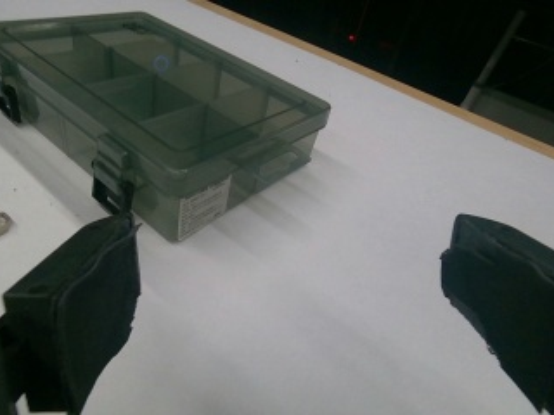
[request] depth of the surface at column 414, row 23
Report lengths in millimetres.
[reply] 1456 mm.
[request] Is the surface at column 270, row 30 set back farther from the camera than the surface at column 515, row 197? Yes or no?
[reply] Yes.
[request] How far does the camera sit from the surface at column 326, row 21 (millimetres)?
[reply] 1597 mm.
[request] i need the depth for the surface at column 354, row 31
Report lengths in millimetres.
[reply] 1969 mm.
[request] Find the depth of the surface at column 220, row 334. Report lengths in millimetres.
[reply] 158 mm.
[request] What's the depth of the surface at column 303, row 156 in this frame (millimetres)?
[reply] 256 mm.
